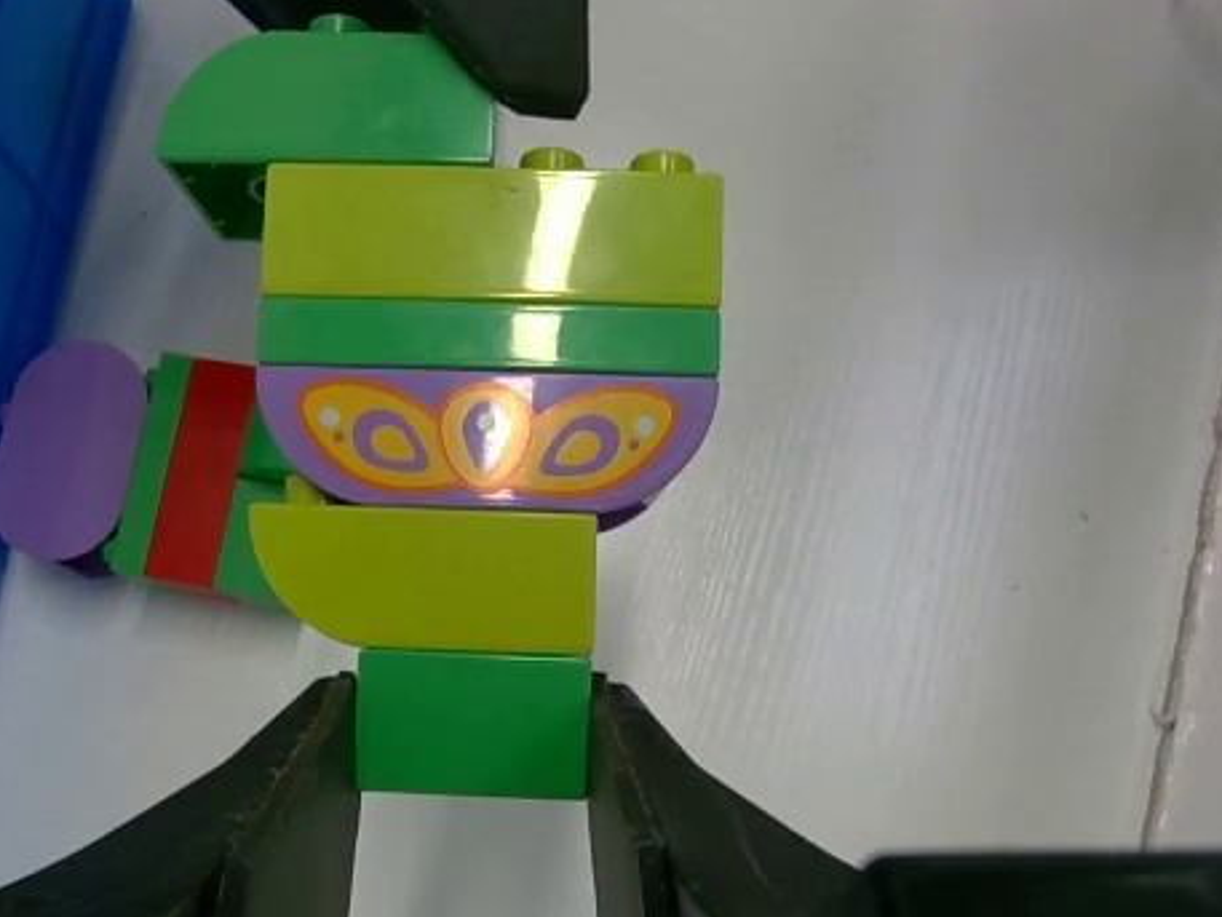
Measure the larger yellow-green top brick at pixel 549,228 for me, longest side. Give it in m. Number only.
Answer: 0.061
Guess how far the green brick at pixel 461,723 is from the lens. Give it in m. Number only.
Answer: 0.139
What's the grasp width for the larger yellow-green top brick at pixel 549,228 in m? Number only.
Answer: 0.018
